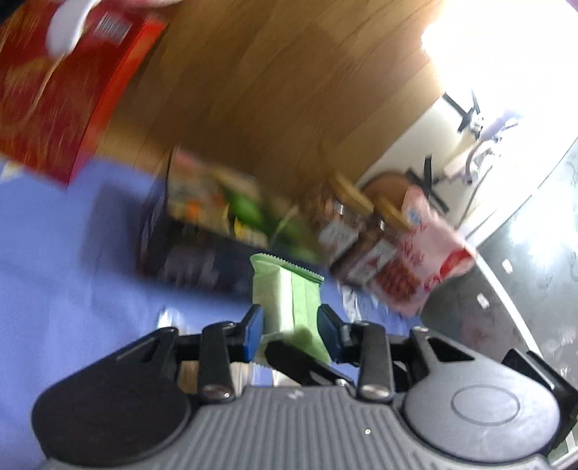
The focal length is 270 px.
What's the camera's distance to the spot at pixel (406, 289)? 52.9 cm
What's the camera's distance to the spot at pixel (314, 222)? 40.6 cm
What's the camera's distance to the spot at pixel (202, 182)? 29.8 cm
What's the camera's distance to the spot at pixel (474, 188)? 46.3 cm
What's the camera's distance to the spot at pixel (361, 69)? 31.6 cm
